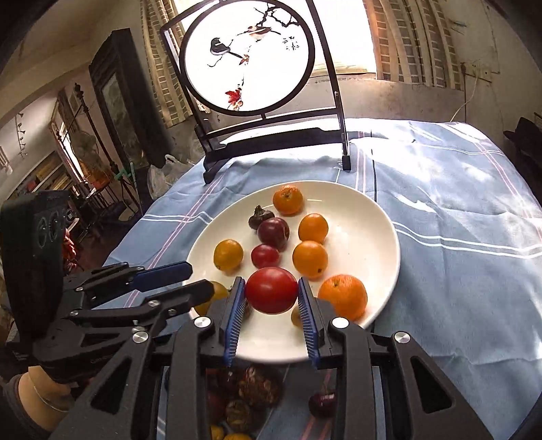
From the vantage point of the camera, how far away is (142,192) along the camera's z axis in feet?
5.208

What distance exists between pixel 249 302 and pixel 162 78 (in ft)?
4.401

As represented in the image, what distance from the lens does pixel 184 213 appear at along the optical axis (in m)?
0.421

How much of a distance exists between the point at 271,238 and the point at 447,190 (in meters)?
0.308

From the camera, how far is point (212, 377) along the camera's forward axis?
139 millimetres

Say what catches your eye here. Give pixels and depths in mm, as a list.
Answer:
- red tomato (271,289): 115 mm

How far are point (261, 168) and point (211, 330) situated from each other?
1.407ft

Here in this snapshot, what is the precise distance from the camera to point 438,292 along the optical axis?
6.07 inches

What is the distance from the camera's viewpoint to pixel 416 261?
0.189m

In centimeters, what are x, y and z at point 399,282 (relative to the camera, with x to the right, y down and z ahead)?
(13.3, 6.3, 18.1)

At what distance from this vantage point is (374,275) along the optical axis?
190 mm

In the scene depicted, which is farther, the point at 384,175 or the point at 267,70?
the point at 267,70

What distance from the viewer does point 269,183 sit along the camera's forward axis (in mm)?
421

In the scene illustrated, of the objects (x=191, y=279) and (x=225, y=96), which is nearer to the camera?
(x=191, y=279)

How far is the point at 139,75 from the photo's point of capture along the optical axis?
1077 mm

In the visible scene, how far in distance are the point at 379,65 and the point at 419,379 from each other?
1030 millimetres

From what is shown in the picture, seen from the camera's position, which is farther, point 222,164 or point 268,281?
point 222,164

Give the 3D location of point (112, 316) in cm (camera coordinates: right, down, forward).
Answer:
(-9.4, 5.5, 8.7)
